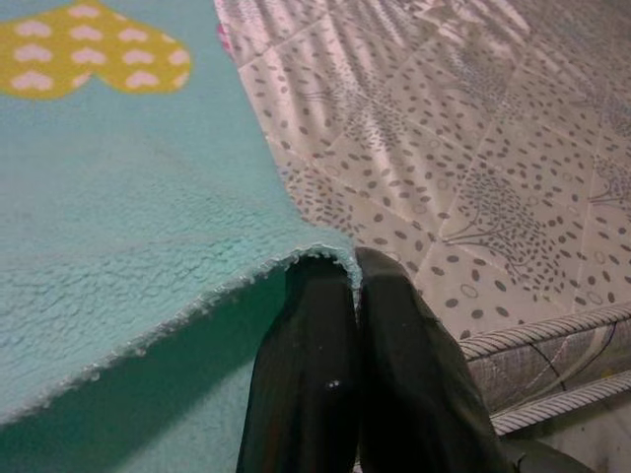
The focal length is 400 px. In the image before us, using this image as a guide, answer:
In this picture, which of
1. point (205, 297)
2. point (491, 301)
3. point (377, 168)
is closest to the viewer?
point (205, 297)

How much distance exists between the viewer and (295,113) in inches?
11.68

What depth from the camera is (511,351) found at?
23.1 centimetres

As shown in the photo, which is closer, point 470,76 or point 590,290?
point 590,290

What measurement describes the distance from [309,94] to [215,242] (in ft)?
0.850

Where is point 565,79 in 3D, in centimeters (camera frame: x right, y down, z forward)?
(28.1, -17.9, 45.6)

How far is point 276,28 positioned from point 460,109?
18.2 cm

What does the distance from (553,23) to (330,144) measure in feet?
1.547

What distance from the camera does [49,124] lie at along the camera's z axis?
228 mm

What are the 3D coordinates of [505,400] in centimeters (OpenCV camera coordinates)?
(11.4, 10.2, 24.5)

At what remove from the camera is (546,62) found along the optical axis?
47.0 centimetres

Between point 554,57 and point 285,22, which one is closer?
point 285,22

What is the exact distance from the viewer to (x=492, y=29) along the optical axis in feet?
1.591

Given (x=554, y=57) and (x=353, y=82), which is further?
(x=554, y=57)

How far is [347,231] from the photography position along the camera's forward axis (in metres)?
0.244

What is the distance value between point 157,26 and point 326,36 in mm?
149

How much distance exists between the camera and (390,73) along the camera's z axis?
363mm

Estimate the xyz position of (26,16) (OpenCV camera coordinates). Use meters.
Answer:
(-0.206, -0.153, 0.280)

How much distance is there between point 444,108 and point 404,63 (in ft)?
0.216

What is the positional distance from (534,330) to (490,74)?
0.951 feet

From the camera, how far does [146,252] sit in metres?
0.086

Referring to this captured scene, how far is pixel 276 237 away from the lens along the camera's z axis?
0.259 ft

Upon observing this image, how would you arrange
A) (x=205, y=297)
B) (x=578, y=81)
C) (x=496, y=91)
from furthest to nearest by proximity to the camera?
(x=578, y=81)
(x=496, y=91)
(x=205, y=297)
